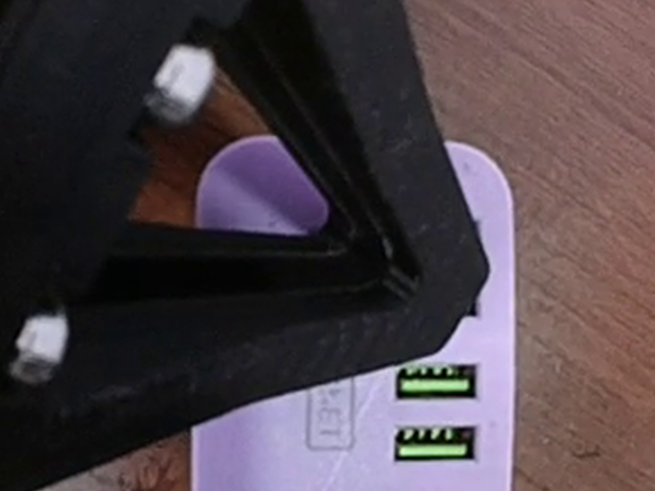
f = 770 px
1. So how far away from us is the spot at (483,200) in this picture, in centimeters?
It's 11.6 centimeters away.
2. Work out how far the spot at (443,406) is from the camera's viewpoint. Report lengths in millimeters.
It's about 112 millimeters away.
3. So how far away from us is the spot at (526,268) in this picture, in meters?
I'd estimate 0.148 meters.
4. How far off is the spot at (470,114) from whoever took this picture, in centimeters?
15.1 centimeters.
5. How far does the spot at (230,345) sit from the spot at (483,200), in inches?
I'd say 2.2 inches.
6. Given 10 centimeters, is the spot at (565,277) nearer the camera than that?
no
